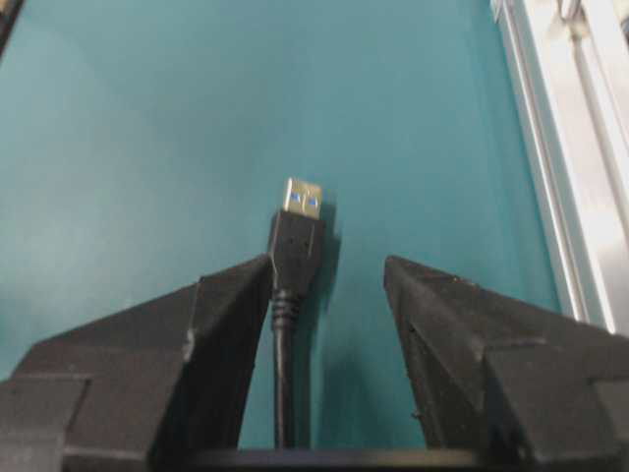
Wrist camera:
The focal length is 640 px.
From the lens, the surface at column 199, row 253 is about 7.9 inches away.
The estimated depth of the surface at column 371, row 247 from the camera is 7.8 inches.
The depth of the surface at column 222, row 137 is 8.9 inches.
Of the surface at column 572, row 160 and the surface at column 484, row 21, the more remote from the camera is the surface at column 484, row 21.
